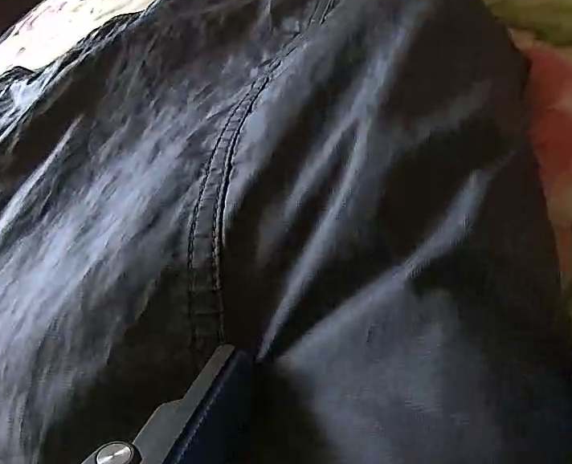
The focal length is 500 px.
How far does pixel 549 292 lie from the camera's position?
0.112 meters

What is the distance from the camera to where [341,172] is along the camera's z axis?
5.78 inches

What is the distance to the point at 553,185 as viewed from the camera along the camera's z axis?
15.3 cm

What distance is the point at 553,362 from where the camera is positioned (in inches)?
4.01

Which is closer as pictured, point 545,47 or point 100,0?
point 545,47

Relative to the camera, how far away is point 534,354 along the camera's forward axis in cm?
10.2

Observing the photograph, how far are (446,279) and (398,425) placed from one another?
3.5cm

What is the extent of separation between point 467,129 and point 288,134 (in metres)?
0.058

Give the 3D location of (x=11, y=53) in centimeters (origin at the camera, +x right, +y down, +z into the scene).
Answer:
(-51.8, -31.2, 78.8)

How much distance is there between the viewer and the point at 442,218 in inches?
4.99

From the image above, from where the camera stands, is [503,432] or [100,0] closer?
[503,432]

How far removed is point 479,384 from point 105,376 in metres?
0.105

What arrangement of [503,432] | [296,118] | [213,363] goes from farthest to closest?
[296,118] > [213,363] > [503,432]

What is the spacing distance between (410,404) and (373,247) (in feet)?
0.137

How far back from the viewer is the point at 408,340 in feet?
0.363

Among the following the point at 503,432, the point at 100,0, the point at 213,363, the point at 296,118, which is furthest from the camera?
the point at 100,0

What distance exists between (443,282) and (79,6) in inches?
36.15

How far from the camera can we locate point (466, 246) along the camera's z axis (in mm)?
117

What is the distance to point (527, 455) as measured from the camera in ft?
0.292

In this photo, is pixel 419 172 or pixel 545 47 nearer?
pixel 419 172

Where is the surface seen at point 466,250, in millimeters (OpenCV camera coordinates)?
(43, 5, 116)

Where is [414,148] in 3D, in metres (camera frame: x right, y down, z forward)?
(0.035, -0.024, 0.139)
